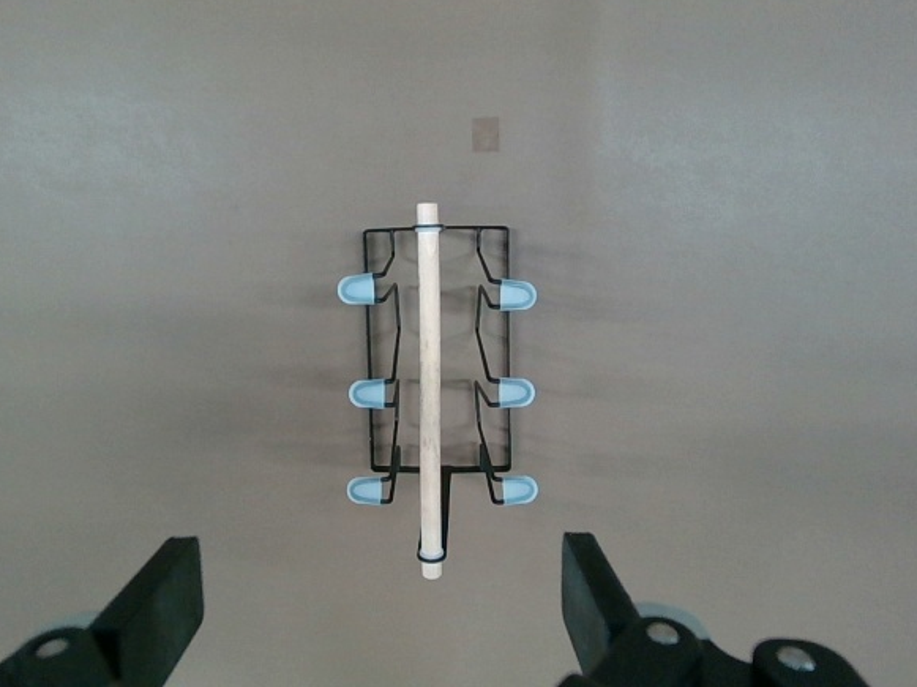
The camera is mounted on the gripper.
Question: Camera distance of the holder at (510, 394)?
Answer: 42.3 cm.

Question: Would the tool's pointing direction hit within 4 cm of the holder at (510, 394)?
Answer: No.

